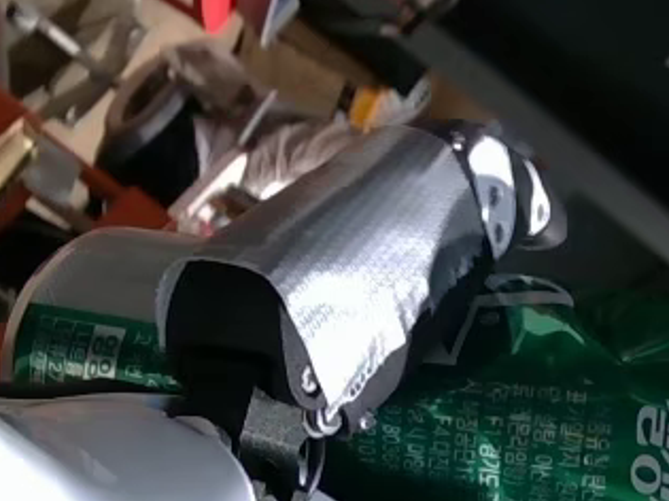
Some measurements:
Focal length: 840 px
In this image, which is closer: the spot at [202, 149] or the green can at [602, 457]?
green can at [602, 457]

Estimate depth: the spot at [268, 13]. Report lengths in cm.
139.5

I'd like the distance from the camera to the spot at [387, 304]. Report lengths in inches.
4.5

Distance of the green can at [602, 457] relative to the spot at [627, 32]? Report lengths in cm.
296.2

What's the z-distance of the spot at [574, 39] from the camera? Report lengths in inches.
115.7

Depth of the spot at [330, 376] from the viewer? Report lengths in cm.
10.9

